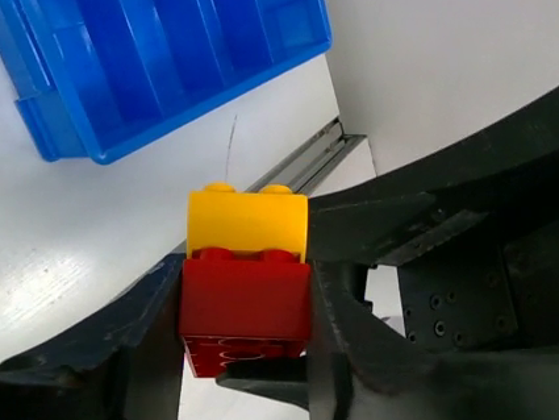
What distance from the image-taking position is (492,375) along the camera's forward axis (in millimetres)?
33

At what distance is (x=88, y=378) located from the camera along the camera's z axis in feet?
0.208

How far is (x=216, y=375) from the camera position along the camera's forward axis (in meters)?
0.165

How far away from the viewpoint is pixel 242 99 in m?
0.606

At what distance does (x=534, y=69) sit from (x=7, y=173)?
592 mm

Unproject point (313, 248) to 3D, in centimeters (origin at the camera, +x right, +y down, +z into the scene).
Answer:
(1.2, 1.4, 18.7)

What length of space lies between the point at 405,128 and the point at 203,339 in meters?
0.701

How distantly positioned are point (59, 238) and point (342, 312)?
0.387 metres

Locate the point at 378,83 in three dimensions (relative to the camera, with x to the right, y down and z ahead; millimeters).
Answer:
(145, -186, 764)

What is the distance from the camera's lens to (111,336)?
0.085 metres

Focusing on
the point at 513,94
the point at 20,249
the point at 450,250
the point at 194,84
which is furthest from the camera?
the point at 513,94

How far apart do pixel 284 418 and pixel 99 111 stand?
472mm

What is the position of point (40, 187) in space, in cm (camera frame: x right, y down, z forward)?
(-19.5, -1.8, 41.6)

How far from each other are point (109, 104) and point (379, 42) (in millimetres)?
424

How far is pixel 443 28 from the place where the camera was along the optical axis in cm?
66.9

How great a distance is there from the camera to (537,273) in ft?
0.513

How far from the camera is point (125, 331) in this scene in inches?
3.48

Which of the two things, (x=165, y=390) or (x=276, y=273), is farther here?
(x=276, y=273)

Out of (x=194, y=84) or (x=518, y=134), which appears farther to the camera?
(x=194, y=84)

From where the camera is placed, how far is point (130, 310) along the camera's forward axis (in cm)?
9.9

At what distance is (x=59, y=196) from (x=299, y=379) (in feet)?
1.146

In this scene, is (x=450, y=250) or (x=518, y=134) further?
(x=450, y=250)

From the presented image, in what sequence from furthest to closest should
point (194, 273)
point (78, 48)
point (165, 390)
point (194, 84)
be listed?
point (194, 84) > point (78, 48) > point (194, 273) > point (165, 390)
